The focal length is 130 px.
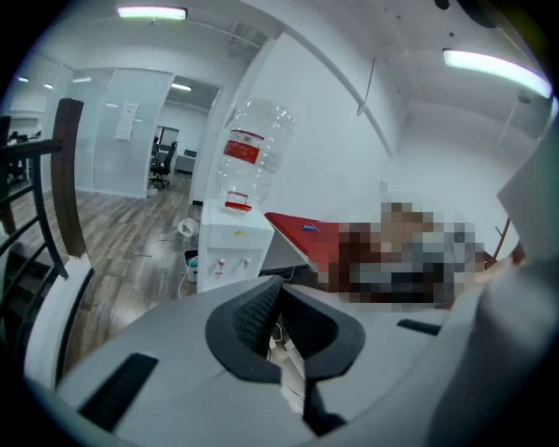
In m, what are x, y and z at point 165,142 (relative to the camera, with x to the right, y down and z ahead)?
(-4.361, -2.997, 3.719)

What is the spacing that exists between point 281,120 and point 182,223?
1.858 meters

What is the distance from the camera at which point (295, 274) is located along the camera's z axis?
157.2cm

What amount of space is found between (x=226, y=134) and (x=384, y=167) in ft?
7.607

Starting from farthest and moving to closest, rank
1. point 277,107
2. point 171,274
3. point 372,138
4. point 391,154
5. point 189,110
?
point 189,110 > point 391,154 > point 372,138 > point 171,274 > point 277,107

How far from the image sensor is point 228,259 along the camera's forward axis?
0.546 meters

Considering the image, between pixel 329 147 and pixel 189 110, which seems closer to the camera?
pixel 329 147

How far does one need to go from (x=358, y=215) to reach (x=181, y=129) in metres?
6.370

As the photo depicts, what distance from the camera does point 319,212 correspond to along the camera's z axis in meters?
1.375

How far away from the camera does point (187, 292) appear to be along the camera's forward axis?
2.894 feet

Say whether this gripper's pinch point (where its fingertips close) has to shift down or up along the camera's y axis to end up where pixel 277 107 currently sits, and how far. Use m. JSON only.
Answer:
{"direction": "up", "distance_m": 0.453}

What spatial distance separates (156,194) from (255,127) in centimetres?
319.2

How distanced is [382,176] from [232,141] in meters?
2.364

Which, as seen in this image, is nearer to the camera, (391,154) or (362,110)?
(362,110)

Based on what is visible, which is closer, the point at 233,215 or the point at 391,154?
the point at 233,215

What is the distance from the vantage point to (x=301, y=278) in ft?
5.085

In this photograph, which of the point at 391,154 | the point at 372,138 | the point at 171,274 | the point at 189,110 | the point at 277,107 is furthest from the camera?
the point at 189,110

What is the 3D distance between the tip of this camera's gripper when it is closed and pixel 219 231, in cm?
40.7

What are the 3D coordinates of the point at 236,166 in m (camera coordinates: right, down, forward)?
(-0.152, -0.195, 0.445)

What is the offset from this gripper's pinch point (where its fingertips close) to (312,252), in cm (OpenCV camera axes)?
(17.2, 12.1, 57.2)

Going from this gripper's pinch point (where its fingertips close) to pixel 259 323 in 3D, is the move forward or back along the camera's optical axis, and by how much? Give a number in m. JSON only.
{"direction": "back", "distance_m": 0.033}

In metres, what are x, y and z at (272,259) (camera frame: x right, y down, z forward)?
(-0.067, 0.413, 1.336)

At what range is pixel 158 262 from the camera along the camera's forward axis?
99.4 cm

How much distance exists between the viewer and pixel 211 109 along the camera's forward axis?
176.5 centimetres

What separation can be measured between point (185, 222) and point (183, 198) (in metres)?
1.323

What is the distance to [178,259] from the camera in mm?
1140

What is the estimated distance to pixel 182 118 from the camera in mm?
3618
